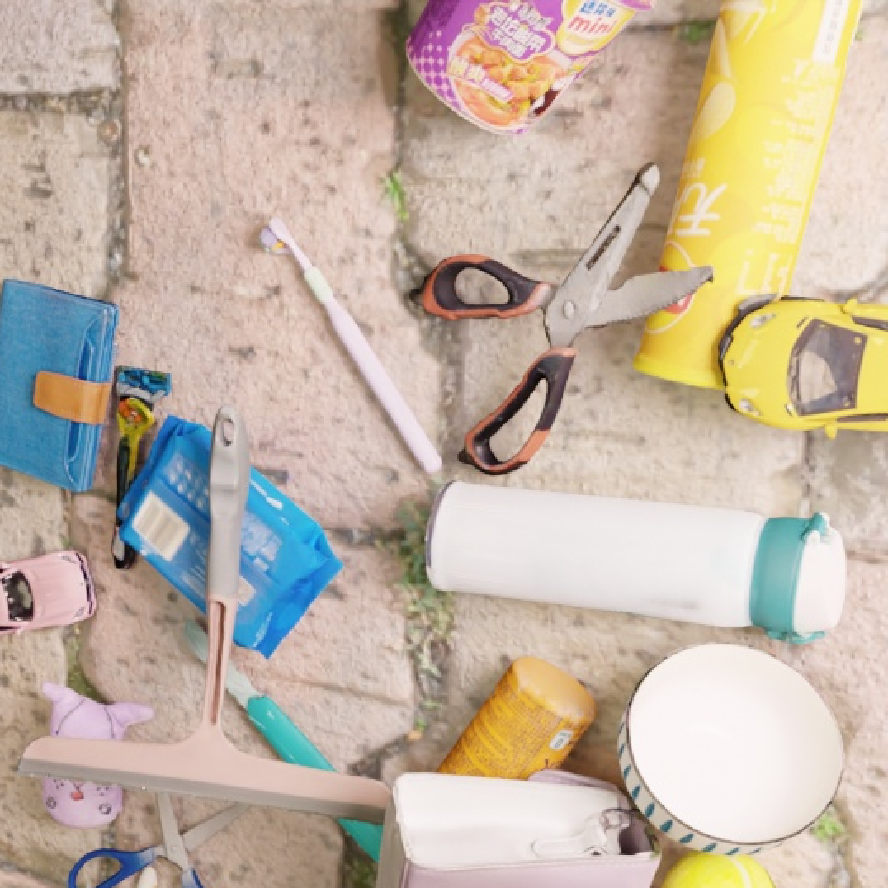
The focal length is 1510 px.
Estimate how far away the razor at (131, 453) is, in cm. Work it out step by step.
Edges: (144, 369), (118, 569)
Physical span across the line of sight ~ 13.9 cm
Apparent span = sqrt((144 - 118)**2 + (569 - 369)**2) = 202 px
Distance from the camera = focal length * physical span / apparent span = 1510 * 13.9 / 202 = 103.9 cm
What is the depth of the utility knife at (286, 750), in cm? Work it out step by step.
Edges: (184, 623), (380, 847)
Physical span across the line of sight ~ 20.0 cm
Apparent span = sqrt((380 - 184)**2 + (847 - 623)**2) = 298 px
Distance from the camera = focal length * physical span / apparent span = 1510 * 20.0 / 298 = 101.3 cm
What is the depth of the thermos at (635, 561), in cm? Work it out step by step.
Edges: (426, 545), (844, 582)
Physical span across the line of sight ~ 23.6 cm
Apparent span = sqrt((844 - 426)**2 + (582 - 545)**2) = 420 px
Distance from the camera = focal length * physical span / apparent span = 1510 * 23.6 / 420 = 84.8 cm
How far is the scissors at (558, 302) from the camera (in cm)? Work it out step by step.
Edges: (413, 295), (659, 181)
Physical span across the line of sight ~ 15.1 cm
Apparent span = sqrt((659 - 413)**2 + (295 - 181)**2) = 271 px
Distance from the camera = focal length * physical span / apparent span = 1510 * 15.1 / 271 = 84.1 cm
